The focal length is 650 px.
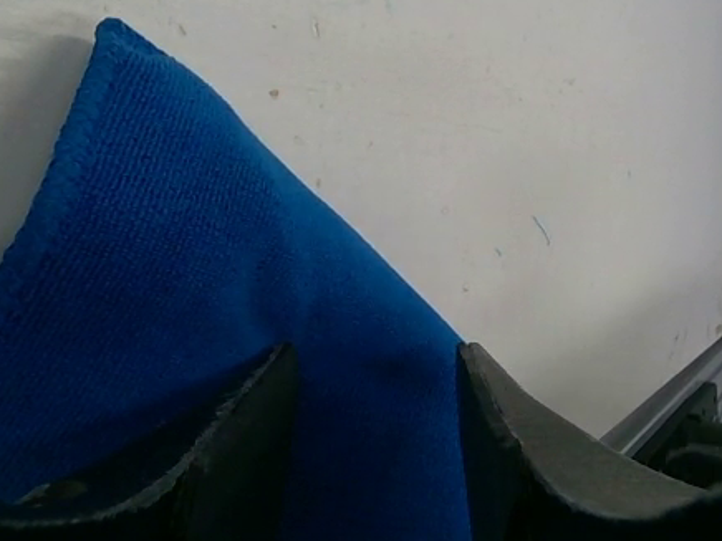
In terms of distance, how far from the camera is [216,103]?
0.442ft

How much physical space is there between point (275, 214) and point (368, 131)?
0.319 feet

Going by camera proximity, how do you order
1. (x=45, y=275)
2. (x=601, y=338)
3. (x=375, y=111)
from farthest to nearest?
1. (x=601, y=338)
2. (x=375, y=111)
3. (x=45, y=275)

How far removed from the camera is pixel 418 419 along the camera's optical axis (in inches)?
6.24

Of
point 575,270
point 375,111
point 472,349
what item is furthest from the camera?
point 575,270

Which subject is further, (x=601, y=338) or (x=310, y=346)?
(x=601, y=338)

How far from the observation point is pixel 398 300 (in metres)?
0.159

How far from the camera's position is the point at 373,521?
0.156 m

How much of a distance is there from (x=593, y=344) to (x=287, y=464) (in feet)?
0.934

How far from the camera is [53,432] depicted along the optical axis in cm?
12.0

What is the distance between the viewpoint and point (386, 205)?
0.235m

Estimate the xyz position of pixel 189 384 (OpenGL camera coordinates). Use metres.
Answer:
(-0.033, -0.022, -0.131)

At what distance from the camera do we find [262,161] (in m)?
0.138

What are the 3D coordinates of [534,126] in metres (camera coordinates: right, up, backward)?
(0.087, 0.072, -0.316)

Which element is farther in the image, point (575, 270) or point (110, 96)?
point (575, 270)

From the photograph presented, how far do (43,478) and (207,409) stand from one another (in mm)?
41

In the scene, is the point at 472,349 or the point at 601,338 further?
the point at 601,338

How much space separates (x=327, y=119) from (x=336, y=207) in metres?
0.029

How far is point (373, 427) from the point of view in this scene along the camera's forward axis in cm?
15.5

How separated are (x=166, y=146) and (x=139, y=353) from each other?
0.039m

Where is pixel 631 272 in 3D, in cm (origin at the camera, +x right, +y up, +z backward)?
(18.5, -0.1, -42.8)

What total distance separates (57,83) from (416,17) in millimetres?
142

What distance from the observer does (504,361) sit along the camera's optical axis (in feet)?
0.989
